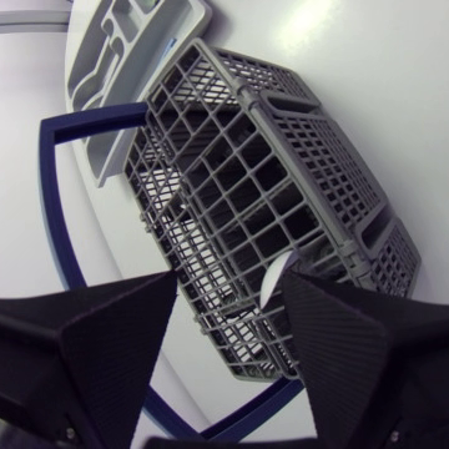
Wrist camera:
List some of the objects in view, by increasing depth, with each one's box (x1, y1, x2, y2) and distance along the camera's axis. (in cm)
blue frame: [39, 104, 303, 442]; 11.8 cm
gray plastic cutlery basket: [125, 40, 420, 380]; 16.8 cm

